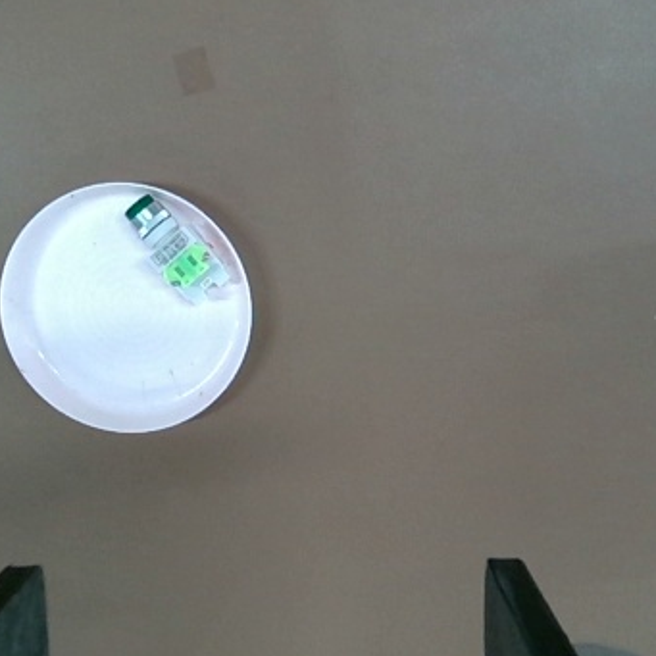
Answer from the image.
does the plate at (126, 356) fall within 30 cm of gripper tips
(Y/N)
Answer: N
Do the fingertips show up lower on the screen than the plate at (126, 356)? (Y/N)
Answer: Y
